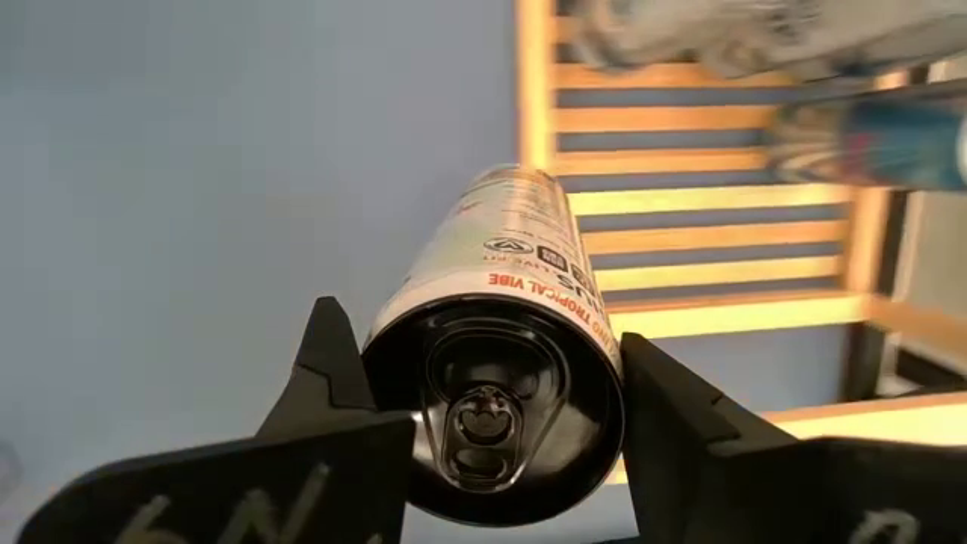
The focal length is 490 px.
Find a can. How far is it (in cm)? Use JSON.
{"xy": [843, 141], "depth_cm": 26.4}
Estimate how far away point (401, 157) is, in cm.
31.7
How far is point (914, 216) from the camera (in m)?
0.34
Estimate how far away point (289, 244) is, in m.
0.32
